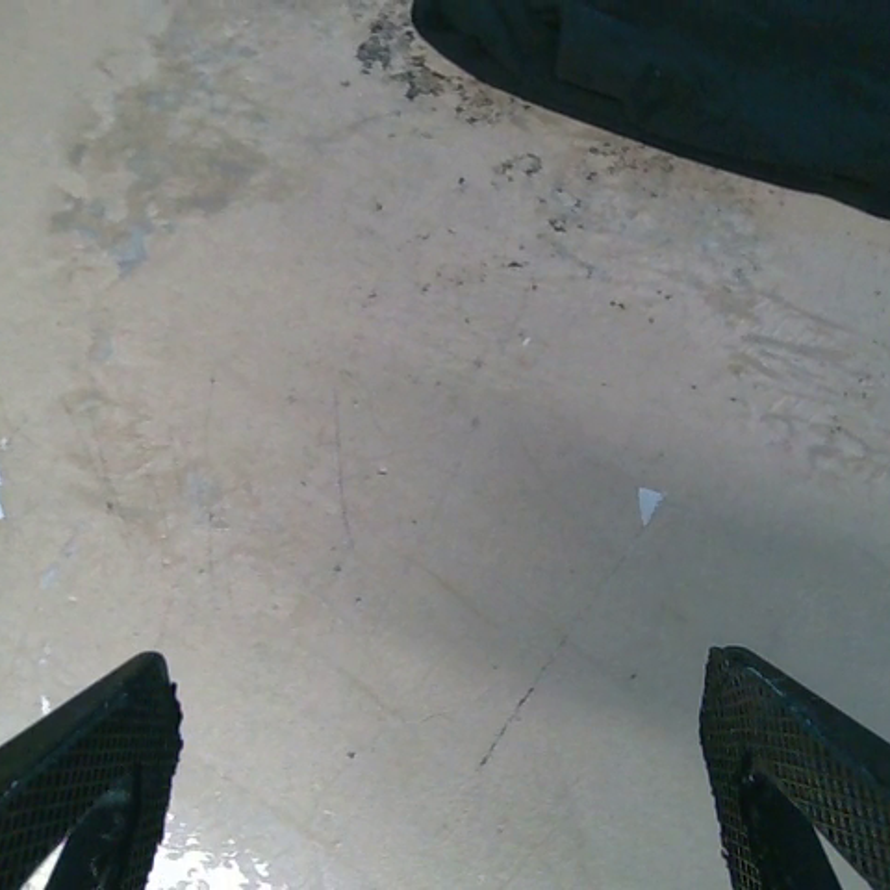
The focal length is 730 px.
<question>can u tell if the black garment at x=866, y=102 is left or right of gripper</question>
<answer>Going by the photo, right.</answer>
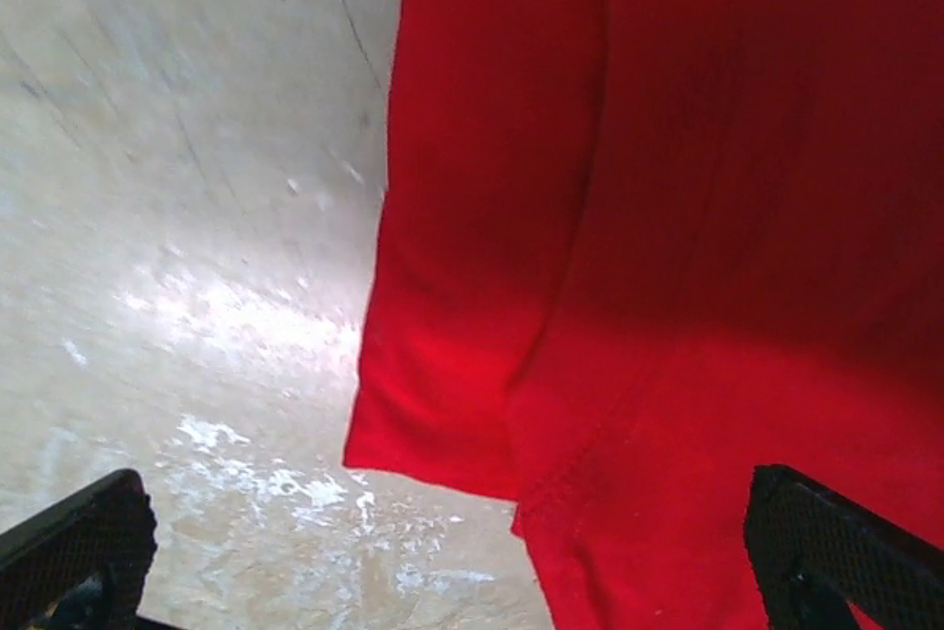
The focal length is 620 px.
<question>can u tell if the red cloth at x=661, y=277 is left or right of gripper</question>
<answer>Going by the photo, right.</answer>
